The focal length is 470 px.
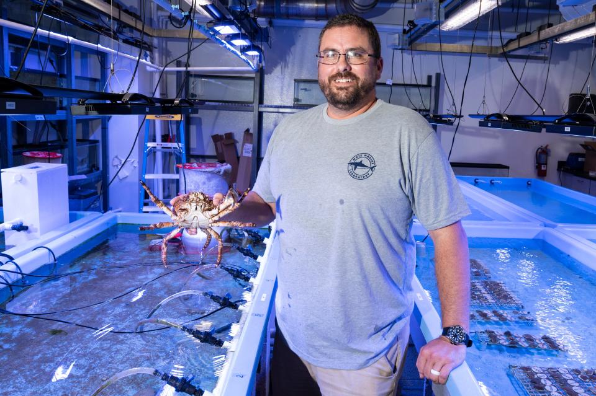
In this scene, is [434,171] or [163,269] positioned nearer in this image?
[434,171]

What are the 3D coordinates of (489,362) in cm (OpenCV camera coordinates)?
(83, 71, 204)

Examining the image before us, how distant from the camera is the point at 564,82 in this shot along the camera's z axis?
830 centimetres

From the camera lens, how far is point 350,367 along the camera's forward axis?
1.43 meters

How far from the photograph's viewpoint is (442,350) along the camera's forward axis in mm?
1379

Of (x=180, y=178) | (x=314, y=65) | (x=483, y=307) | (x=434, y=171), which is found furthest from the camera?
(x=314, y=65)

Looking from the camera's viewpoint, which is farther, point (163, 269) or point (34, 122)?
point (34, 122)

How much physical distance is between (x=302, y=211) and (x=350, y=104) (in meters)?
0.37

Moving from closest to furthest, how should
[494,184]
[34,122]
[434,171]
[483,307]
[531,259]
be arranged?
[434,171] → [483,307] → [531,259] → [34,122] → [494,184]

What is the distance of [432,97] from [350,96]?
23.6 feet

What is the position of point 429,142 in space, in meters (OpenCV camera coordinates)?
(0.38, -0.16, 1.36)

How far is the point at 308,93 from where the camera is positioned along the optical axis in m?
8.19

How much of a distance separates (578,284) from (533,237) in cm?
87

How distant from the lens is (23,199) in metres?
2.97

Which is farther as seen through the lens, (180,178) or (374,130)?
(180,178)

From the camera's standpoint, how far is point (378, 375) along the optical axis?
4.73 ft

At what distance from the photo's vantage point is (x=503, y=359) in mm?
2068

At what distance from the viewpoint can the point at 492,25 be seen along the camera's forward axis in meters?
7.59

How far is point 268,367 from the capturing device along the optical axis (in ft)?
7.36

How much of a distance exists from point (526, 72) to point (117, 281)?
8.03 meters

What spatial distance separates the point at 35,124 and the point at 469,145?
6.77m

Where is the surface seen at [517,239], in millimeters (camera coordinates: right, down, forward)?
(1732, 328, 3721)

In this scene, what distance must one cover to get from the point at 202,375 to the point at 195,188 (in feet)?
7.88
